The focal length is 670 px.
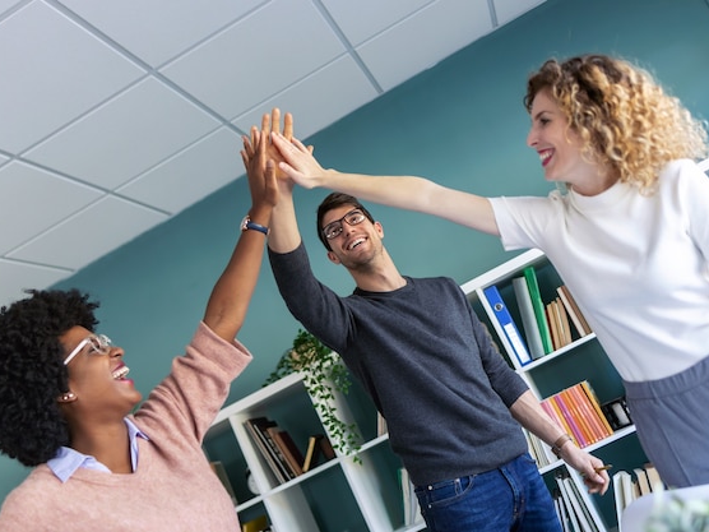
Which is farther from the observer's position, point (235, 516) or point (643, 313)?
point (235, 516)

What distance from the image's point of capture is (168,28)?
2.41m

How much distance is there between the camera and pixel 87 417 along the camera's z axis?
1.53 metres

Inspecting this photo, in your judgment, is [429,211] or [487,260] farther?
[487,260]

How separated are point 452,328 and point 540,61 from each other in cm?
188

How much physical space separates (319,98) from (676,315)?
2.41 m

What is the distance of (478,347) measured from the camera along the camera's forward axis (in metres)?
2.10

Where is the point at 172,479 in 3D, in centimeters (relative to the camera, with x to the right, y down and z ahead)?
(-40, 46, 147)

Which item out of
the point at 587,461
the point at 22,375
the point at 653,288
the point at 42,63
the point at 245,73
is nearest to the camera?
the point at 653,288

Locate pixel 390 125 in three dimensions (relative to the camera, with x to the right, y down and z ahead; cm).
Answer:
(19, -73, 351)

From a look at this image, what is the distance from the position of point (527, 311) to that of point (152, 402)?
1.77 m

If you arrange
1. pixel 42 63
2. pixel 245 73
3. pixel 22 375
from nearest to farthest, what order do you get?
pixel 22 375
pixel 42 63
pixel 245 73

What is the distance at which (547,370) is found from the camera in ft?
10.1

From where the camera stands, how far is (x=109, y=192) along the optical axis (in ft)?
10.8

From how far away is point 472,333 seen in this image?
6.89 ft

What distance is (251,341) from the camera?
11.7 ft

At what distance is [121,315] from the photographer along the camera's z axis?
385cm

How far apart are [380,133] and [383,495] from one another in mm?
1811

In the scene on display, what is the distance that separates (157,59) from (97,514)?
5.83 ft

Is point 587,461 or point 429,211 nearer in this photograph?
point 429,211

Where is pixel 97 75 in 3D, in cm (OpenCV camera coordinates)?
(-94, -70, 247)

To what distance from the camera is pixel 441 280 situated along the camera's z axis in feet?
7.25

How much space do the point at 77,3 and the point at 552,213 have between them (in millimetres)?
1624
